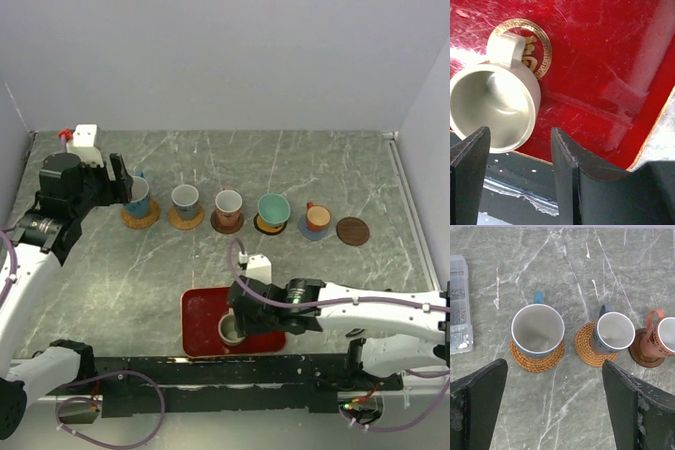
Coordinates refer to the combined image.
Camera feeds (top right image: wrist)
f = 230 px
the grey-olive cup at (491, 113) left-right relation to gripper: left
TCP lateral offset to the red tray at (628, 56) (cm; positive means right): +8.3
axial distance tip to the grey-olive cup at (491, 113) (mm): 39
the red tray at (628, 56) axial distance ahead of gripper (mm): 60
